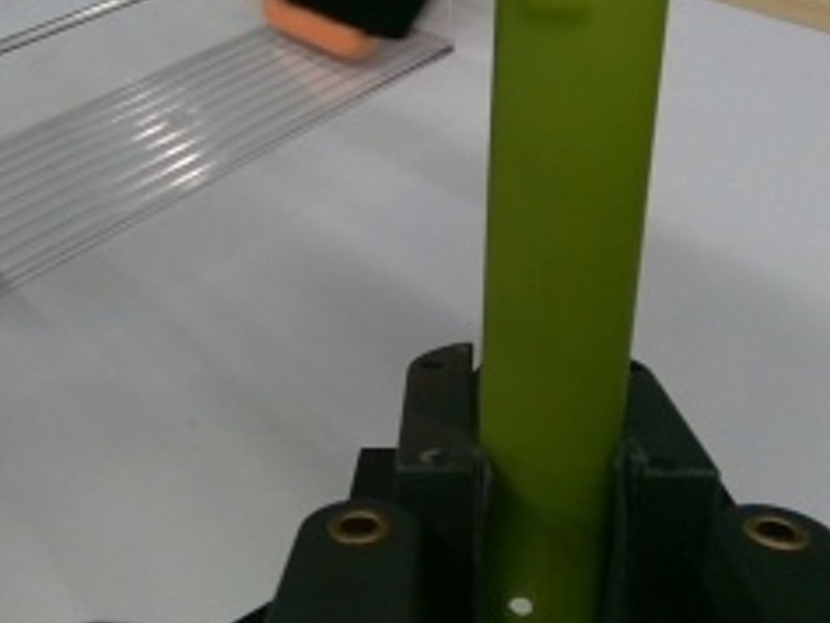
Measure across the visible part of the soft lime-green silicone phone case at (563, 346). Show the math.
Physical size ≈ 1.4 cm
Edges: (486, 343), (629, 350)
Size in pixels = √((629 - 486)² + (350 - 343)²) = 143 px
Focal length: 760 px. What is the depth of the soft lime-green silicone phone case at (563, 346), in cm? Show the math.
Distance from the camera = focal length · physical size / size in pixels = 760 · 1.4 / 143 = 7.4 cm
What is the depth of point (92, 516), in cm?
19.5
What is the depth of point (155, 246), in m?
0.269
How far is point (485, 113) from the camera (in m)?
0.318
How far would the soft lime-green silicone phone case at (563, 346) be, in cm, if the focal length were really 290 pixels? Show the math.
Distance from the camera = focal length · physical size / size in pixels = 290 · 1.4 / 143 = 2.8 cm
